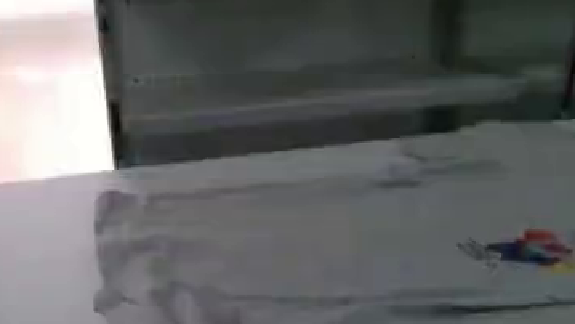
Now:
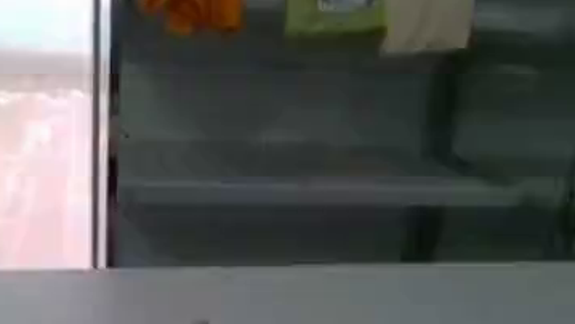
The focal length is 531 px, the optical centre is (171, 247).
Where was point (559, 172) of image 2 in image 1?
[561, 59]
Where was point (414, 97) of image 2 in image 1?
[415, 2]
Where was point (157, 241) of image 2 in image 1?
hidden
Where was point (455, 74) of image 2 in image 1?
out of view
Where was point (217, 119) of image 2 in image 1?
[219, 52]
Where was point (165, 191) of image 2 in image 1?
[170, 123]
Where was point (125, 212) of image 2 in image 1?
[143, 153]
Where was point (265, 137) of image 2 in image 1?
[268, 63]
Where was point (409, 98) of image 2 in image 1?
[410, 5]
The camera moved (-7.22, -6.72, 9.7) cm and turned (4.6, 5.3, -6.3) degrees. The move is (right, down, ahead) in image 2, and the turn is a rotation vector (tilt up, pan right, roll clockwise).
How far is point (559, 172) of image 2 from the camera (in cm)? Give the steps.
In image 1: (561, 59)
Lens distortion: small
Corrected for the turn = (561, 59) rotated by (-4.6, -5.3, 6.3) degrees = (497, 153)
Shift in x = 497 - 559 = -62 px
Pixels from centre = 497 - 171 = 326 px
Depth = (focal length * move right - pixels from centre * move ahead) / shift = (531 * (-7.22) - 326 * 9.7) / (-62) = (-3833.82 - 3162.2) / (-62) = -6996.02 / (-62) = 112.8 cm
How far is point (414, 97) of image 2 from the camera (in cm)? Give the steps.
In image 1: (415, 2)
Lens distortion: small
Corrected for the turn = (415, 2) rotated by (-4.6, -5.3, 6.3) degrees = (373, 83)
Shift in x = 373 - 414 = -41 px
Pixels from centre = 373 - 171 = 202 px
Depth = (focal length * move right - pixels from centre * move ahead) / shift = (531 * (-7.22) - 202 * 9.7) / (-41) = (-3833.82 - 1959.4) / (-41) = -5793.22 / (-41) = 141.3 cm
